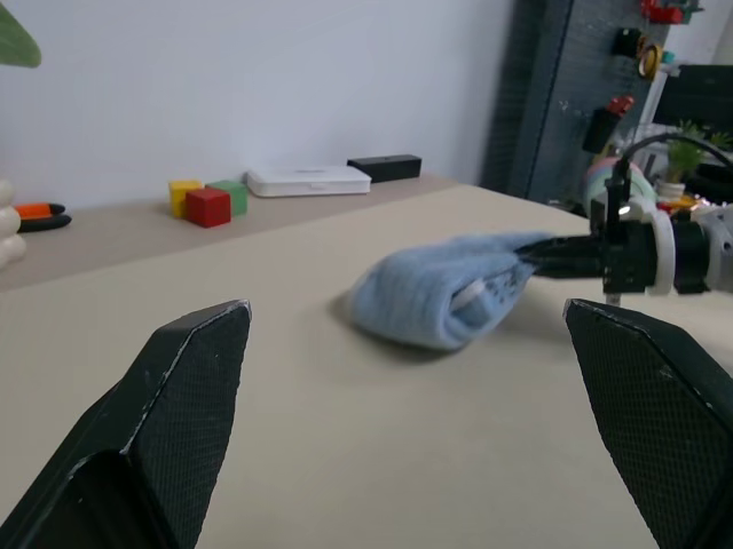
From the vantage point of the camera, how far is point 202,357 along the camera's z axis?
0.077m

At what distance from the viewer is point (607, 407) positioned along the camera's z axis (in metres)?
0.085

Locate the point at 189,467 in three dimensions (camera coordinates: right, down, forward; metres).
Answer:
(-0.028, 0.031, 0.070)

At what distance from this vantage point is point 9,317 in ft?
1.116

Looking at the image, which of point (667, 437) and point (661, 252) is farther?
point (661, 252)

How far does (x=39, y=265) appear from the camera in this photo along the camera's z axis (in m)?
0.424

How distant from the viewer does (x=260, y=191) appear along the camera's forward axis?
0.683 metres

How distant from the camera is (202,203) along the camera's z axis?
0.544 meters

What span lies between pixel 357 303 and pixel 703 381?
0.946ft

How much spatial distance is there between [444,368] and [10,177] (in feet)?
1.740

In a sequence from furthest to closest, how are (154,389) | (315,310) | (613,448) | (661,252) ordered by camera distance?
(315,310)
(661,252)
(613,448)
(154,389)

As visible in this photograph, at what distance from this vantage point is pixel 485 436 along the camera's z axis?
10.47 inches

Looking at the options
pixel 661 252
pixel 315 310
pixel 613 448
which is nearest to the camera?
pixel 613 448

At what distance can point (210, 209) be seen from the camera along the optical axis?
550 mm

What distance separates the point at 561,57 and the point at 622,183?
955 millimetres

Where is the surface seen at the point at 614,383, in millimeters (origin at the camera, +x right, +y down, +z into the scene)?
(46, 20, 82)

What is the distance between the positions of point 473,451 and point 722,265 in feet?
0.722

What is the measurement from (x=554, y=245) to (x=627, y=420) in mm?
276

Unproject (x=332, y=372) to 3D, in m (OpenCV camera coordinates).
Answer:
(-0.024, 0.069, 0.313)

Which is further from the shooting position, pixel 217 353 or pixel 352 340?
pixel 352 340

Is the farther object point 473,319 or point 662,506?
point 473,319

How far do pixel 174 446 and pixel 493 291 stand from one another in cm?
27.5

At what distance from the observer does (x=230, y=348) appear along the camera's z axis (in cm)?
9.1
